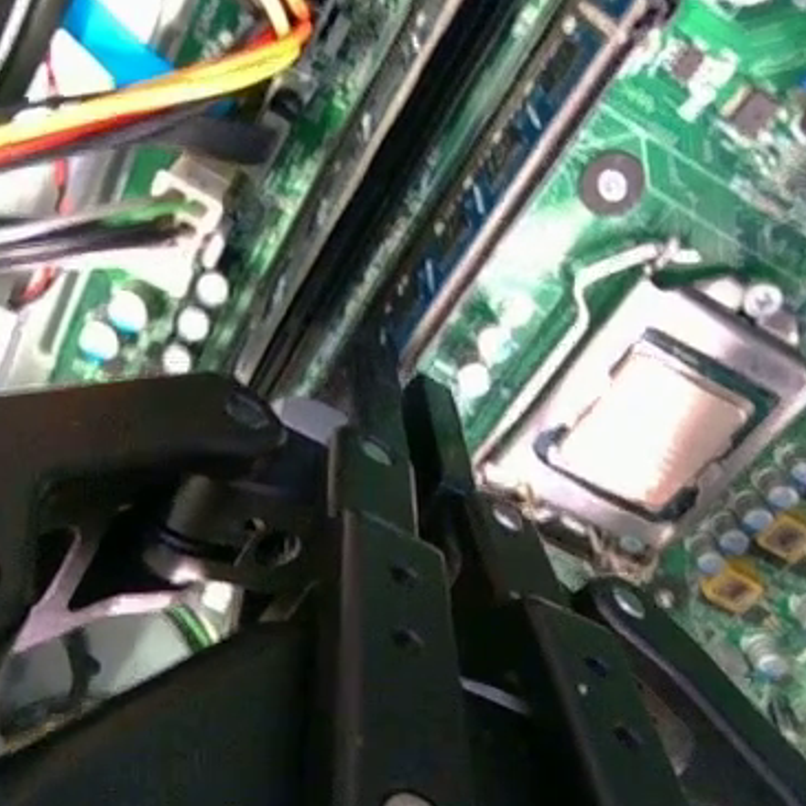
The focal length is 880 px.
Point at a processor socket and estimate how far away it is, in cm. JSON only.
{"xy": [624, 443], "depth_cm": 18.6}
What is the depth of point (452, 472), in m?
0.139
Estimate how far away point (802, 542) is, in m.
0.196
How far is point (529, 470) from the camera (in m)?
0.194
